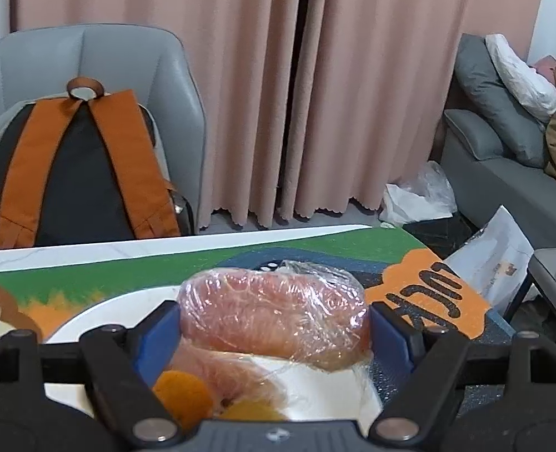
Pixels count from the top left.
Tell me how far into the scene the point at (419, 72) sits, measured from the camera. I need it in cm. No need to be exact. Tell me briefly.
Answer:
Measured from the camera, the point at (419, 72) is 169 centimeters away.
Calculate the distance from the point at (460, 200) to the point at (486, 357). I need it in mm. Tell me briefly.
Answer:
Measured in 3D, the distance from the point at (460, 200) to the point at (486, 357) is 1916 millimeters.
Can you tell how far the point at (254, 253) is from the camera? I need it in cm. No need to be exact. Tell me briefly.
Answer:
From the lens, the point at (254, 253) is about 40 centimeters away.
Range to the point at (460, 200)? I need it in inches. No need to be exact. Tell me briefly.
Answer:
In this image, the depth of the point at (460, 200) is roughly 72 inches.
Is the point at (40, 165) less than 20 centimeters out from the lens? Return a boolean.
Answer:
false
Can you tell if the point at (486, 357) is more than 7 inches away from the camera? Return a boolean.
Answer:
false
